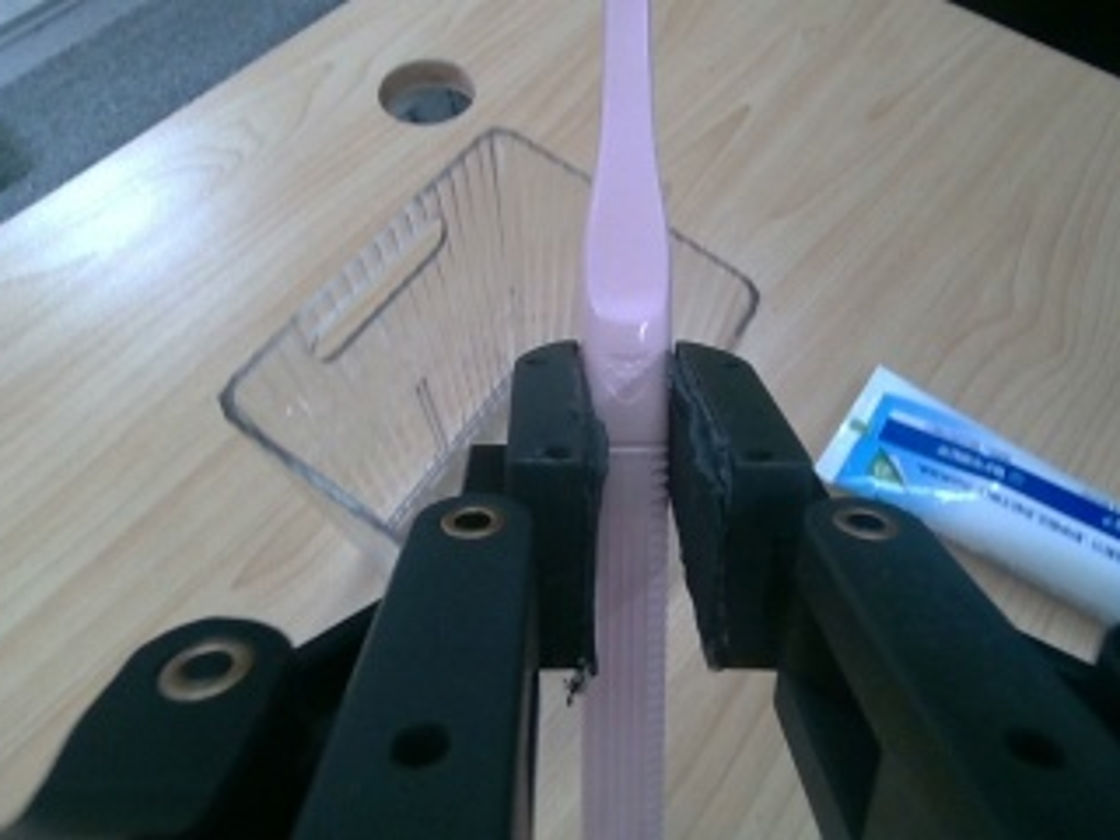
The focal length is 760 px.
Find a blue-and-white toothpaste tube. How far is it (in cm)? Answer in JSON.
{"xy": [908, 456], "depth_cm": 28.2}
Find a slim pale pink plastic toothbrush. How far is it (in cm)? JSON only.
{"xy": [624, 327], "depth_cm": 10.0}
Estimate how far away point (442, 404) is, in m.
0.273
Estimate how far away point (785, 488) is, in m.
0.081
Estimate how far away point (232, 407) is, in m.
0.172
